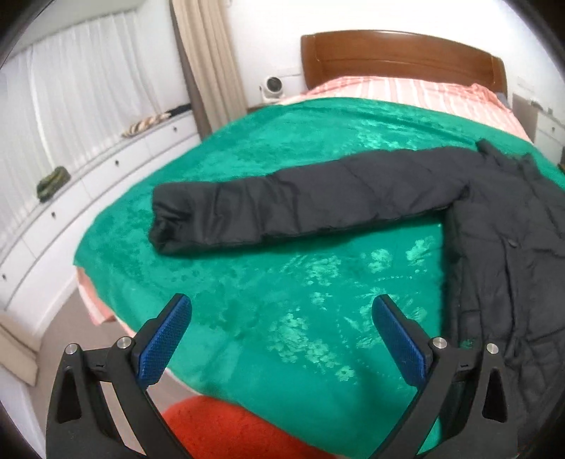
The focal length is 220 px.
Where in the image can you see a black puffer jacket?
(505, 226)

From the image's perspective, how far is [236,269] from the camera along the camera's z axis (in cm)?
20.3

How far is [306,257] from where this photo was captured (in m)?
0.20

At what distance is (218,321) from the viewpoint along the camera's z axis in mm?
166

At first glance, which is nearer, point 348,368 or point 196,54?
point 348,368

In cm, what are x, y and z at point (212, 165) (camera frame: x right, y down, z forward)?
(-13.3, -13.5, 41.1)

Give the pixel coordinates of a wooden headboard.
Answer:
(399,57)

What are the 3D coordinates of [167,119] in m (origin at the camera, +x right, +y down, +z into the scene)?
(-0.892, -0.909, 1.422)

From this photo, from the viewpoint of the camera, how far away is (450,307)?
4.66 inches

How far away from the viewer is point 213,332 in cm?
15.8

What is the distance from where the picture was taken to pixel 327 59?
134.1 centimetres

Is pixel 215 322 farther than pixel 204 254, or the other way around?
pixel 204 254

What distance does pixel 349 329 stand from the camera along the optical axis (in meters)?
0.14

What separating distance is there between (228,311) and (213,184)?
17.5cm

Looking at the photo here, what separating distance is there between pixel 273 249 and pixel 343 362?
0.12m

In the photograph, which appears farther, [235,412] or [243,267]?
[243,267]

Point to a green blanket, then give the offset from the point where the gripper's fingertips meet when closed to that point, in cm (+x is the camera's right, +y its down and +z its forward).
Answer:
(282, 303), offset (0.4, 2.2, 3.8)

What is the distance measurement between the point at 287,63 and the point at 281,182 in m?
1.96

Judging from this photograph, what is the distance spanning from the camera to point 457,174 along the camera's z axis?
21.0 centimetres

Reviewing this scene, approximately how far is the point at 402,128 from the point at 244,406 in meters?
0.67
